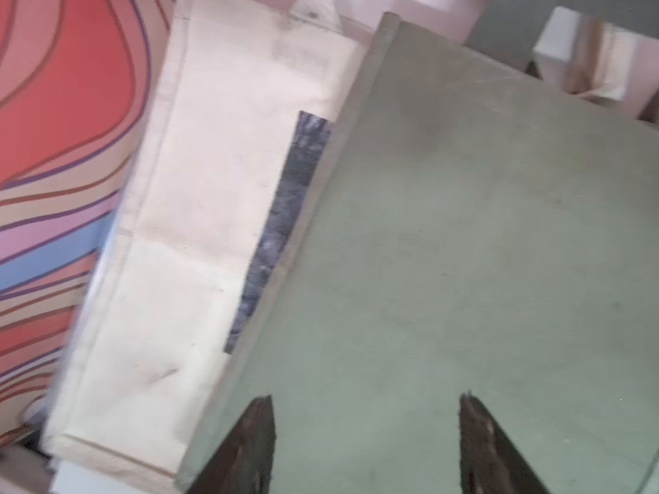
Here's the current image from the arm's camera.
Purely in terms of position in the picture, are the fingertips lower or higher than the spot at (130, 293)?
lower
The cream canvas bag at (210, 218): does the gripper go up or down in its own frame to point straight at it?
down
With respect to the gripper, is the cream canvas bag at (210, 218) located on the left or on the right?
left
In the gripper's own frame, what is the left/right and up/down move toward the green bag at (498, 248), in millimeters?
right: 83 mm; down: 46 mm
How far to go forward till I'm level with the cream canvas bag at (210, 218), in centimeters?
approximately 17.8 cm
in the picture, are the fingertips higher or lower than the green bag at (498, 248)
lower
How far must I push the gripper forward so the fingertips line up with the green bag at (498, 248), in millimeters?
approximately 139 mm
